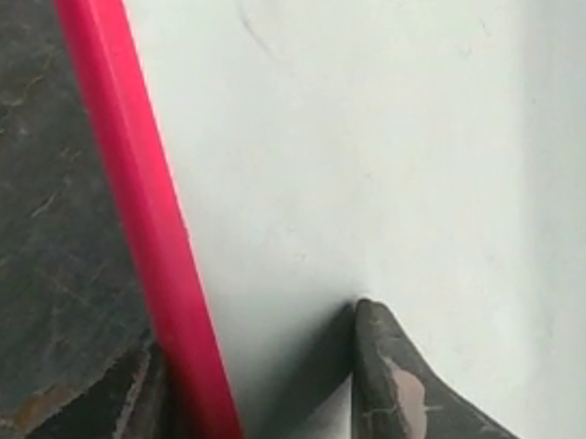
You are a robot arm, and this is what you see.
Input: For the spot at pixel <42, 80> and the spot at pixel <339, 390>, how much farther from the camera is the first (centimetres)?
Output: 11.9 centimeters.
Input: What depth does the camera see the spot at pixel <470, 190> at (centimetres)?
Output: 17.9 centimeters.
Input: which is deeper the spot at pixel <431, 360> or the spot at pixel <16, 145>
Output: The spot at pixel <16, 145>.
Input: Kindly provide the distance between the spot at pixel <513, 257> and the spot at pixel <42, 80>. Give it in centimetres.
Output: 14.7 centimeters.
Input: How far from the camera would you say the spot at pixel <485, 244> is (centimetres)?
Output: 18.6 centimeters.
